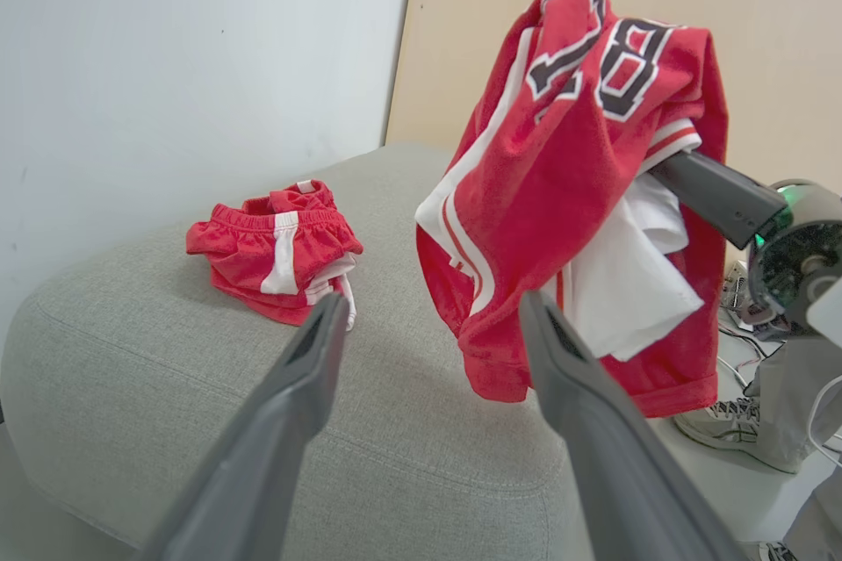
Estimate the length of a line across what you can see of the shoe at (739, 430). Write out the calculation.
True span ≈ 10.7 cm
Edge pixels: (733, 449), (750, 398)
Span in pixels = sqrt((750 - 733)^2 + (449 - 398)^2) = 54 px
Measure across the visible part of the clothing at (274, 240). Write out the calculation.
True span ≈ 12.4 cm
Edge pixels: (269, 317), (278, 191)
Span in pixels = sqrt((278 - 269)^2 + (317 - 191)^2) = 126 px
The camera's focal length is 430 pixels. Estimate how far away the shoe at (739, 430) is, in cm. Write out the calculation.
Distance from the camera = focal length * true span / span in pixels = 430 * 10.7 / 54 = 85.2 cm
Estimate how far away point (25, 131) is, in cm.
51.7
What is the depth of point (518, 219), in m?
0.18
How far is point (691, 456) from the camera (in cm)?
81.1
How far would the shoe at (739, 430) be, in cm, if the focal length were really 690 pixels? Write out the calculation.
Distance from the camera = focal length * true span / span in pixels = 690 * 10.7 / 54 = 136.7 cm
